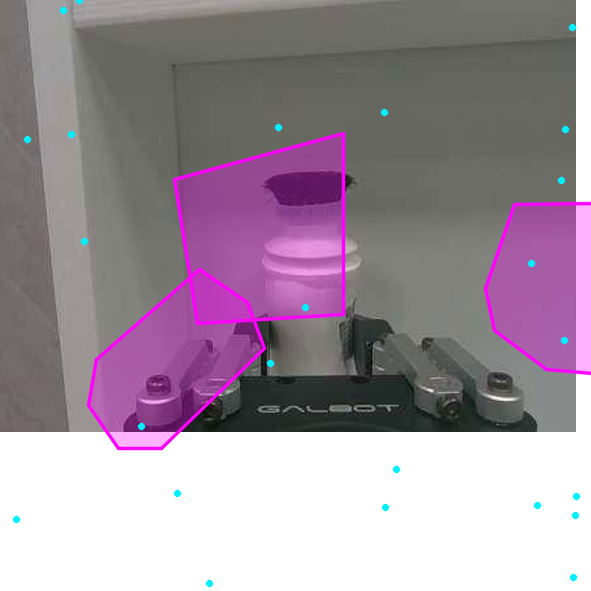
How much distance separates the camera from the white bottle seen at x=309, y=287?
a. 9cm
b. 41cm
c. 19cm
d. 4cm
c
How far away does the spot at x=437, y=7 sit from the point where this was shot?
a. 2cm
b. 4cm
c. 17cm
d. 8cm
c
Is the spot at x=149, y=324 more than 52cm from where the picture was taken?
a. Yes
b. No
b
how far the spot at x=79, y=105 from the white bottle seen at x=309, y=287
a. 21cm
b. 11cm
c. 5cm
b
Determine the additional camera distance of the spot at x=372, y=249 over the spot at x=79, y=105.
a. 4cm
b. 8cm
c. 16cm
b
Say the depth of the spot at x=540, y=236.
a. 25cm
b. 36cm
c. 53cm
a
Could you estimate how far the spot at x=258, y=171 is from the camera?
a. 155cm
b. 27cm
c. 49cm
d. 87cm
b
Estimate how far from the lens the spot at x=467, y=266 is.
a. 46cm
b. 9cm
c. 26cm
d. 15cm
c
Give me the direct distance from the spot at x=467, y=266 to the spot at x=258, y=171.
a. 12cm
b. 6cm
a
